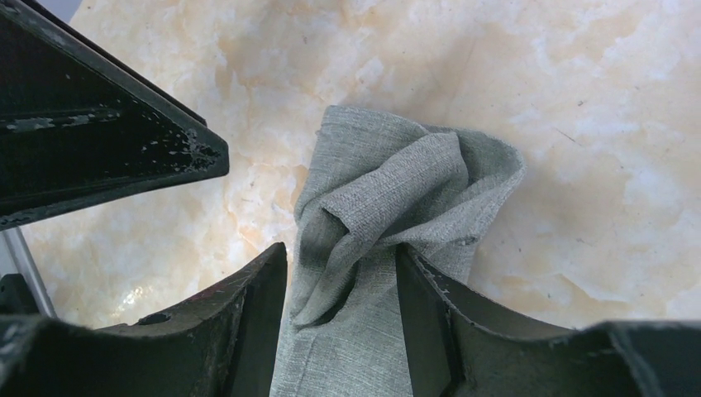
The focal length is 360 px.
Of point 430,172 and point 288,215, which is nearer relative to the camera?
point 430,172

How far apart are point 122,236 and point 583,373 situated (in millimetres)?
317

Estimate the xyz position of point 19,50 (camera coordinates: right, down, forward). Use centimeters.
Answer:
(-7.9, -3.6, 8.4)

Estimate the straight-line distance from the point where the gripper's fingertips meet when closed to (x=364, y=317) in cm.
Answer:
4.7

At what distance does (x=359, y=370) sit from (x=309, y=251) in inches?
2.74

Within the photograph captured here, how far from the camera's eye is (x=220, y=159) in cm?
12.1

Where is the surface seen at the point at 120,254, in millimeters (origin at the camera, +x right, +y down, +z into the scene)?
(-181, 42, 278)

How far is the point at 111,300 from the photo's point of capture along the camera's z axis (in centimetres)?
27.7

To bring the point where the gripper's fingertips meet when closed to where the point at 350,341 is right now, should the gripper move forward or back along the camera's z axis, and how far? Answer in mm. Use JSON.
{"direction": "forward", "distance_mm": 28}

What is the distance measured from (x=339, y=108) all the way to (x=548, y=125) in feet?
0.33

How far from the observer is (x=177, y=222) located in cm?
25.7

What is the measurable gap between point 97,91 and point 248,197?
0.14 m

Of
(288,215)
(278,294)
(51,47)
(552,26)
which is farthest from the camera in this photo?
(288,215)

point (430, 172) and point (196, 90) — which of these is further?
point (196, 90)

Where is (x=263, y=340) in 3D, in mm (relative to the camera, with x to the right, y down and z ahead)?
(-26, 41, 105)

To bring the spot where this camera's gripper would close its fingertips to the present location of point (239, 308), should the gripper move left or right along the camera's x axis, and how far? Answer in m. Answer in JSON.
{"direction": "left", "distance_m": 0.022}

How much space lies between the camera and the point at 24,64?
0.09 m

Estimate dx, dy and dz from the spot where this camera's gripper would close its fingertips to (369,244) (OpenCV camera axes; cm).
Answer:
(1.2, -0.2, 0.1)

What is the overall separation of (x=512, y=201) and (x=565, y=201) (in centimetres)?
2.2

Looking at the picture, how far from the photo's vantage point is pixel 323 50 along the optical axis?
222 millimetres

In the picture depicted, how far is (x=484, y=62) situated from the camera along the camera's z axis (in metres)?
0.18

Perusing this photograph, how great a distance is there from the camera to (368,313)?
175mm

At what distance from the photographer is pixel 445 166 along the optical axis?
161 millimetres

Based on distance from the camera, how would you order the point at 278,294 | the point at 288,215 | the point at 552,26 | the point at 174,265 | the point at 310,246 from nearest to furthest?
the point at 278,294
the point at 310,246
the point at 552,26
the point at 288,215
the point at 174,265

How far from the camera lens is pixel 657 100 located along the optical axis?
0.15m

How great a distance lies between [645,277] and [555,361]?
0.468 feet
